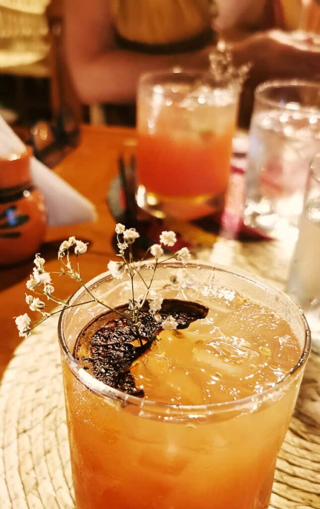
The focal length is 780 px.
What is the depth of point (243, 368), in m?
0.315
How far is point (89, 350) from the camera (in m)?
0.320
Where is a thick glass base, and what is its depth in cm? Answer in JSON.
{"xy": [179, 205], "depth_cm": 54.5}
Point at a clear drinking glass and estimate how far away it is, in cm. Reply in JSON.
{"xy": [281, 153], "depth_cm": 53.0}
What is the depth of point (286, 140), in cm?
52.7
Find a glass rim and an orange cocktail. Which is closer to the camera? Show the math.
Glass rim: pixel (176, 407), depth ≈ 28.6 cm
Orange cocktail: pixel (184, 143), depth ≈ 52.6 cm
Compare the depths: 28.6 < 52.6
Closer: glass rim
